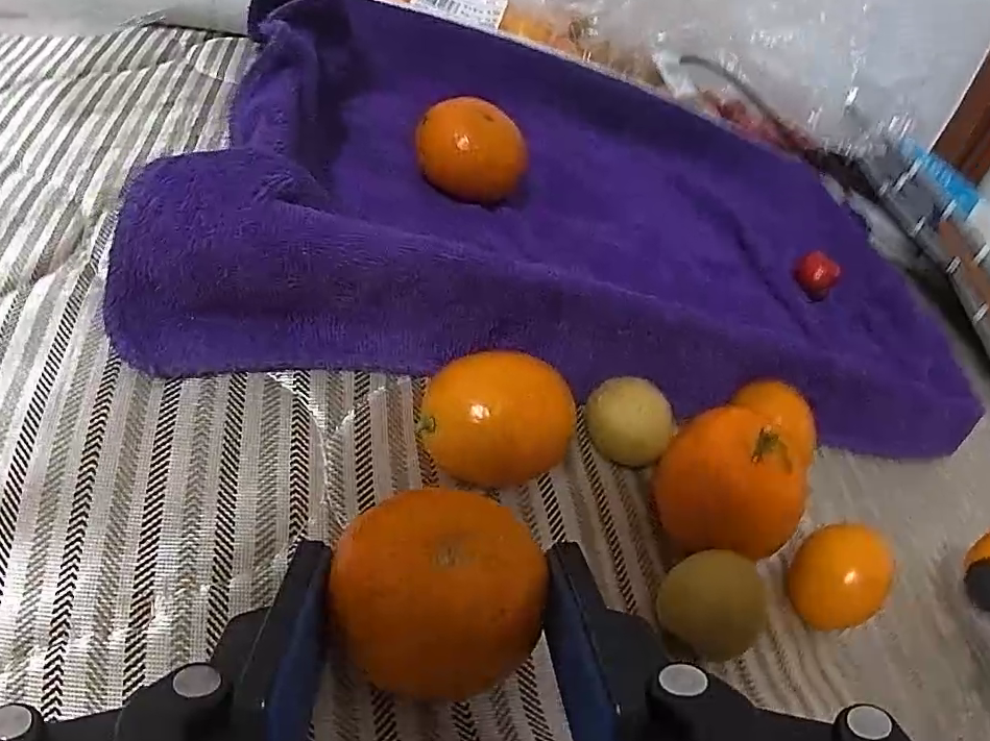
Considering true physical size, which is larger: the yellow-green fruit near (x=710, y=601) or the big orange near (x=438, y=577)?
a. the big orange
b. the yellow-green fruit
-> a. the big orange
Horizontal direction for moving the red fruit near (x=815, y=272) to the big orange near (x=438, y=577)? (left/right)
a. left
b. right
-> a. left
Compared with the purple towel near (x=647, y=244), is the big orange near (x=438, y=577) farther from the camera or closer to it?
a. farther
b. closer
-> b. closer
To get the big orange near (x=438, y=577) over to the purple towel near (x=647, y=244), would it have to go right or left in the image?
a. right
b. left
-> a. right
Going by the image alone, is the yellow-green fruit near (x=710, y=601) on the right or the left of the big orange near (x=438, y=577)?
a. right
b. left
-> a. right
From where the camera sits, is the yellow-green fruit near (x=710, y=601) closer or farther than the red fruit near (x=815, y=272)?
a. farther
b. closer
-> b. closer
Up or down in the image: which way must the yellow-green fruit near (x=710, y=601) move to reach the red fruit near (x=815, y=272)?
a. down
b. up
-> b. up
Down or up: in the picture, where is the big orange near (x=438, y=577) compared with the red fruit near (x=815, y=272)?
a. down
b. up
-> a. down
